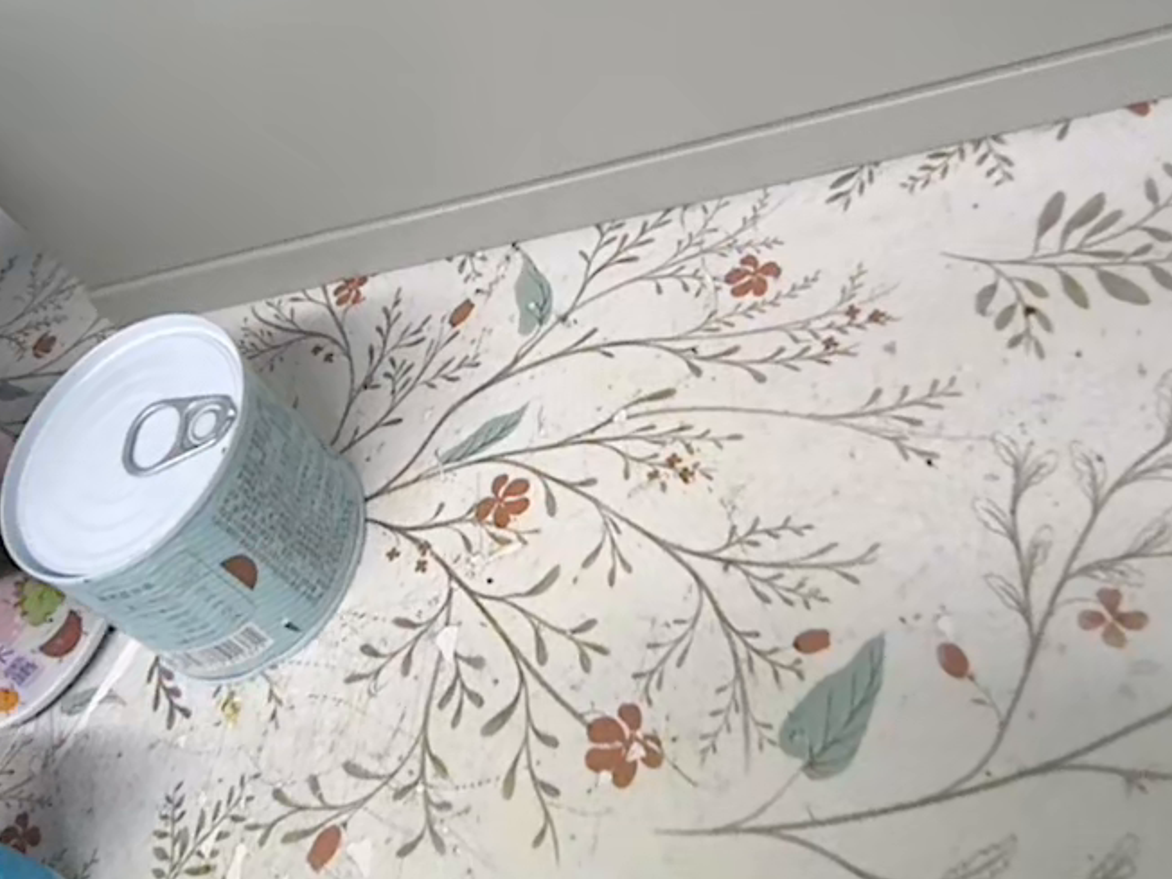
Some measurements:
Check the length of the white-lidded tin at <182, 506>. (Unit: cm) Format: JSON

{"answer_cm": 9.5}

